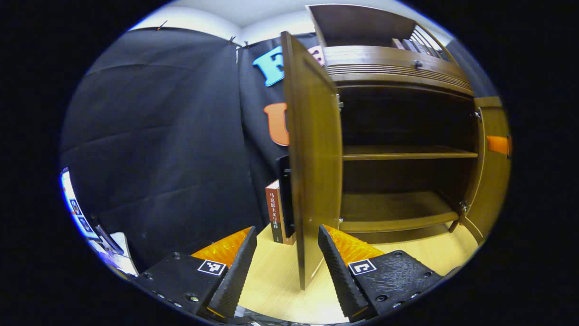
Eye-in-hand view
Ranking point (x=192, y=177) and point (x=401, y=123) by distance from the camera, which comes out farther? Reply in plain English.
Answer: Of the two, point (x=192, y=177) and point (x=401, y=123), the farther is point (x=192, y=177).
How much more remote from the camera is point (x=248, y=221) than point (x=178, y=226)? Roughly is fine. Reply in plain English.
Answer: The depth offset of point (x=248, y=221) relative to point (x=178, y=226) is 31 cm.
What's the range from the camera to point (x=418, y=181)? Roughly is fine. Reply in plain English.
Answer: Point (x=418, y=181) appears at a camera distance of 53 cm.
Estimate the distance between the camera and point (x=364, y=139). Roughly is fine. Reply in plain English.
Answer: From the lens, point (x=364, y=139) is about 56 cm away.
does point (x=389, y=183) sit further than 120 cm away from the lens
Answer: no
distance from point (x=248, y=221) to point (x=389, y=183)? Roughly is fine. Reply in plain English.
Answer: distance from point (x=248, y=221) to point (x=389, y=183) is roughly 81 cm
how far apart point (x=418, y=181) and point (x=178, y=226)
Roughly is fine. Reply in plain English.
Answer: The distance of point (x=418, y=181) from point (x=178, y=226) is about 119 cm.
